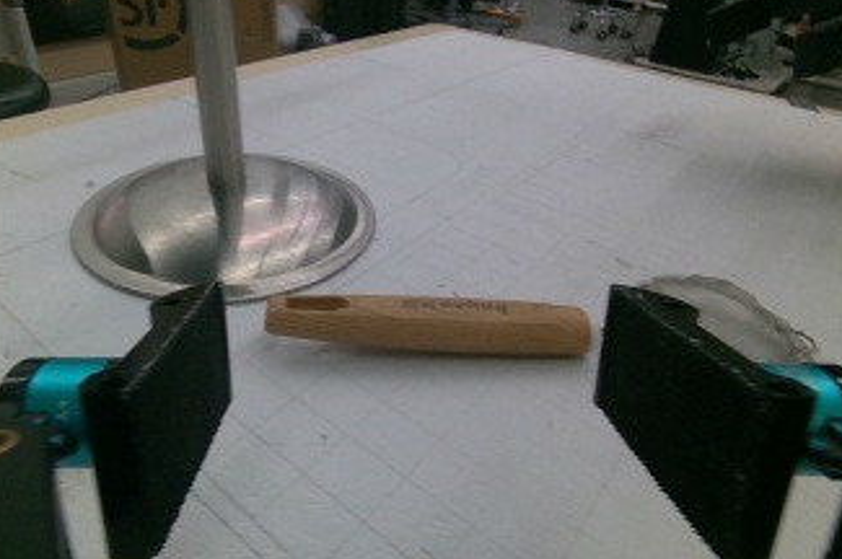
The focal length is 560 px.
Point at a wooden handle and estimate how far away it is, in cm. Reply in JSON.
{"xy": [415, 324], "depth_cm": 20.2}
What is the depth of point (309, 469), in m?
0.172
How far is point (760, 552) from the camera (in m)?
0.071
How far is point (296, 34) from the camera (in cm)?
240.8
